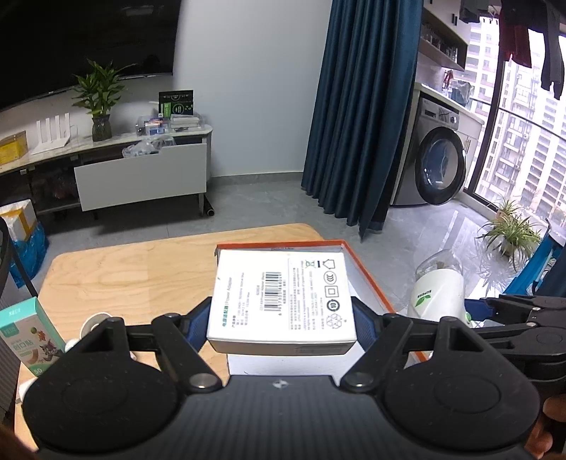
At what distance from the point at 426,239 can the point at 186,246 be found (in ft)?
4.792

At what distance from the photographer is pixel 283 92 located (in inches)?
57.93

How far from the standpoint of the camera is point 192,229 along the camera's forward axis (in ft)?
4.088

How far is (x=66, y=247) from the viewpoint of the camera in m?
0.965

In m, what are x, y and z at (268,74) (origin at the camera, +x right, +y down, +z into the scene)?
(-0.084, -1.010, 1.366)

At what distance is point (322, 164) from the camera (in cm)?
154.3

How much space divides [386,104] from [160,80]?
119.5 centimetres

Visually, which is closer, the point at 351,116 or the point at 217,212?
the point at 351,116

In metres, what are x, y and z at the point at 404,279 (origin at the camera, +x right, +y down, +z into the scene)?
(0.562, 0.174, 1.111)

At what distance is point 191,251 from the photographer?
0.474 metres

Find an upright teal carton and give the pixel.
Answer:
(30,340)

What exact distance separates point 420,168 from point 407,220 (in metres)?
0.365

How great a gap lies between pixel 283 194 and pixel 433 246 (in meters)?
1.019

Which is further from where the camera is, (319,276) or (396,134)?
(396,134)

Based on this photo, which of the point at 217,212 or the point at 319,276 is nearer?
the point at 319,276

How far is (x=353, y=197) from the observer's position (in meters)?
1.369

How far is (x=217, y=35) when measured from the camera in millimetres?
1101

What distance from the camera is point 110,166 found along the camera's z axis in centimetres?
87.9
